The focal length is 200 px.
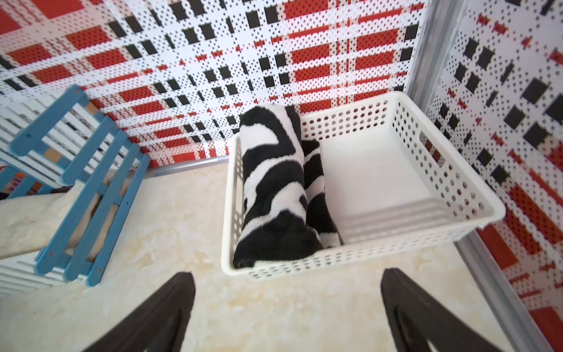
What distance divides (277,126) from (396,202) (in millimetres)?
238

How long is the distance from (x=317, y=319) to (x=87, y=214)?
0.445 metres

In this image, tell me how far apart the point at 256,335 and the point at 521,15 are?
47.9 centimetres

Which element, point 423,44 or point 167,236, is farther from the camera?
point 167,236

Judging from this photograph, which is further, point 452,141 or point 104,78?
point 104,78

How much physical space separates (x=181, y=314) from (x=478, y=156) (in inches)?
15.90

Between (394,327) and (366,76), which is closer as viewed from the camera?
(394,327)

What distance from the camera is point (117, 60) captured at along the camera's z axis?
0.369 metres

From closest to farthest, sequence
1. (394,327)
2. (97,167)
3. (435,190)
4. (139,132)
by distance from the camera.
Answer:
1. (394,327)
2. (435,190)
3. (97,167)
4. (139,132)

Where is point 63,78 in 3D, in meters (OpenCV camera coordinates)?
(-0.421, -0.176, 0.390)

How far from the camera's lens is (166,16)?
0.322 m

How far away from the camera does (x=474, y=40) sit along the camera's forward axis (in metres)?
0.270

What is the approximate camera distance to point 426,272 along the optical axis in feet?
0.927

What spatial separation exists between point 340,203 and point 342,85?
0.723 ft

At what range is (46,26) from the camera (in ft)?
1.073

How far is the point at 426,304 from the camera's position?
70 mm

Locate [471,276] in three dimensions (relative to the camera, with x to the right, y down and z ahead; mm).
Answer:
(255, 126, 270)

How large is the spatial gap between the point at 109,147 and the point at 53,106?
106 mm

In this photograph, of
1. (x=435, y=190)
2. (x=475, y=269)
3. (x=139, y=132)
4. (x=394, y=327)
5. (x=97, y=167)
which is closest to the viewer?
(x=394, y=327)

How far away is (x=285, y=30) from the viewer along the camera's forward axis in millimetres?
338

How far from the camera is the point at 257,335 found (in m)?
0.280

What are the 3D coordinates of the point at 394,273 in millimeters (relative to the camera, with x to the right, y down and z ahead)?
(49, 39, 88)

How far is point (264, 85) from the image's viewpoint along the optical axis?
40.7cm
